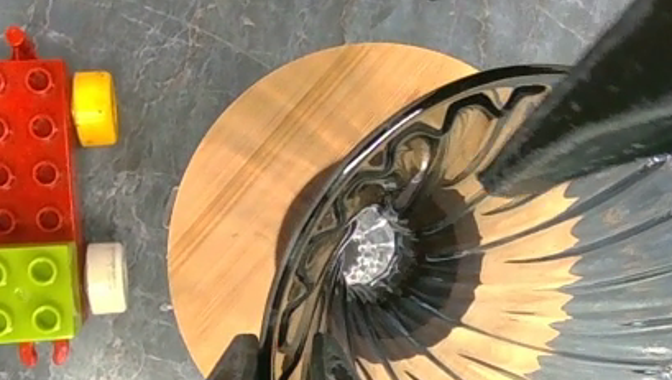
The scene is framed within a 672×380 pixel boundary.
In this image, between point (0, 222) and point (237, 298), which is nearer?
point (237, 298)

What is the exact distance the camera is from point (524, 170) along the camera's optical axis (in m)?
0.128

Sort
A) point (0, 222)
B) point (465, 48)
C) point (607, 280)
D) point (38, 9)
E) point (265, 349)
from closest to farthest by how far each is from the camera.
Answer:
point (265, 349) < point (607, 280) < point (0, 222) < point (38, 9) < point (465, 48)

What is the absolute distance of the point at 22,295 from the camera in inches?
8.89

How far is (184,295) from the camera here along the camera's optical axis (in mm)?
193

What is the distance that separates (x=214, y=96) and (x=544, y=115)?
0.627 ft

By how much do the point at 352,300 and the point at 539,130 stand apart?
0.299 ft

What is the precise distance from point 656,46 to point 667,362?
114mm

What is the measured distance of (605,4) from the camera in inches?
12.73

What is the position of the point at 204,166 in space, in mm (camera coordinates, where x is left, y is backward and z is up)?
(36, -193, 6)

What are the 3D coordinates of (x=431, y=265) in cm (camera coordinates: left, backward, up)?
(-2.6, -19.8, -2.1)

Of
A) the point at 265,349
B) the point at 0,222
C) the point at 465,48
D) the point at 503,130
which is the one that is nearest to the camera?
the point at 265,349

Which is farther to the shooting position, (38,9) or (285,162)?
(38,9)

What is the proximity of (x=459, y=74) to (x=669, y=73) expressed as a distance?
0.118 metres

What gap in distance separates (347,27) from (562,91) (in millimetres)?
197

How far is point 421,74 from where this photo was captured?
20.5 centimetres

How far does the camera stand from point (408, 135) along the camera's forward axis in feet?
0.499

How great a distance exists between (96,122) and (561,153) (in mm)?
184

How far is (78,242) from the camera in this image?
0.835ft

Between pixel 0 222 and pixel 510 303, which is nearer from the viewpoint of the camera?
pixel 510 303

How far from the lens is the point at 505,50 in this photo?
313 millimetres

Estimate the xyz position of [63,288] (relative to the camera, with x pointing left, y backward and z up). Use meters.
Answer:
(0.091, -0.229, -0.033)

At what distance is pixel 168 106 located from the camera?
28.3 centimetres
